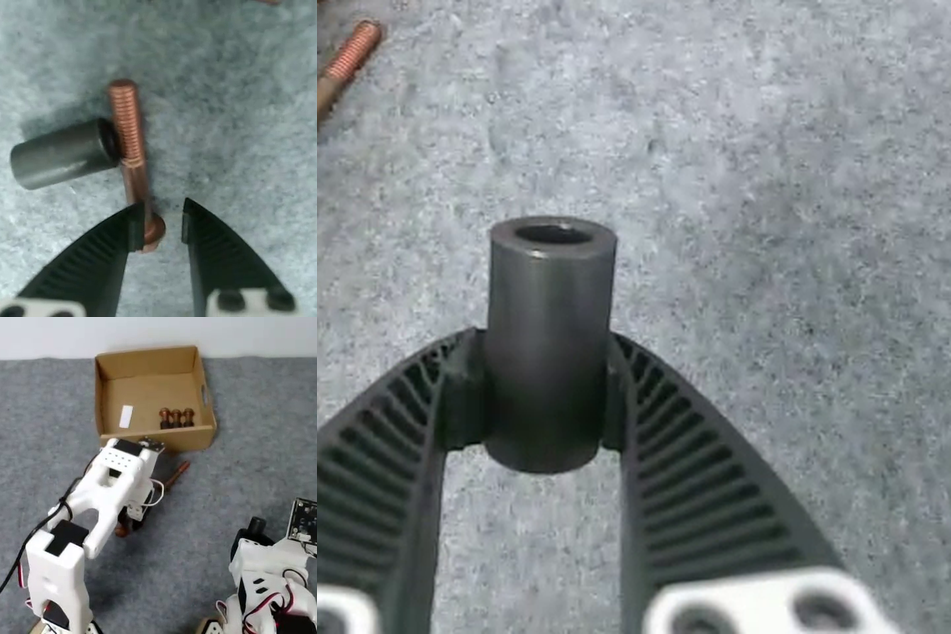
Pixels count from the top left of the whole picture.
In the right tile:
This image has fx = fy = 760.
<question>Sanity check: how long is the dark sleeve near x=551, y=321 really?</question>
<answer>0.041 m</answer>
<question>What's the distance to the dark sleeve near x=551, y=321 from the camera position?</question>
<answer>0.114 m</answer>
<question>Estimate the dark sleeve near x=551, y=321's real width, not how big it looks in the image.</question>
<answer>0.020 m</answer>
